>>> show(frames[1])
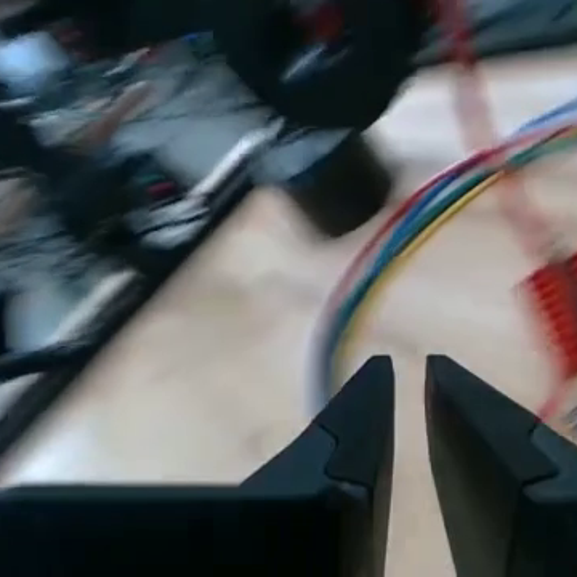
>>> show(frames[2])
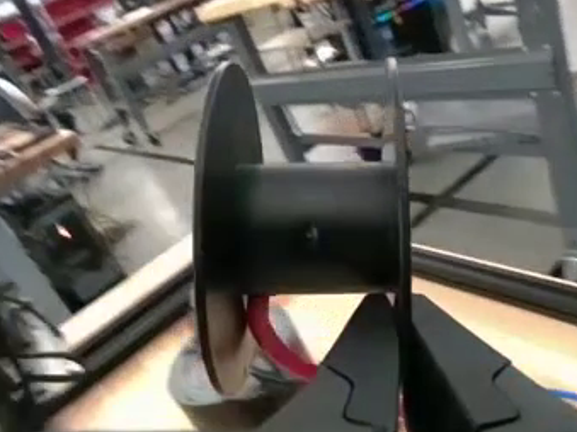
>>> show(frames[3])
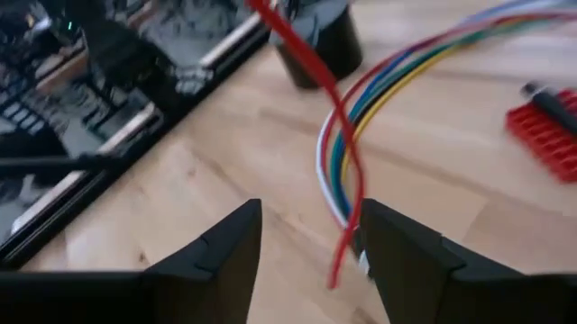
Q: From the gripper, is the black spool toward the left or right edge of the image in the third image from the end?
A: left
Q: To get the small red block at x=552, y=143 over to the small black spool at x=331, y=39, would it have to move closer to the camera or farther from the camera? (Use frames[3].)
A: farther
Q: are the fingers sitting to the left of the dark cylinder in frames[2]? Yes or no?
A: No
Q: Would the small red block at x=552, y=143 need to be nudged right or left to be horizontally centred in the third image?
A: left
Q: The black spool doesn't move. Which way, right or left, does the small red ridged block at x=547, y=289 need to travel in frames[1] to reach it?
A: left
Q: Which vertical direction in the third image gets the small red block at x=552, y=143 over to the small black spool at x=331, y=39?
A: up
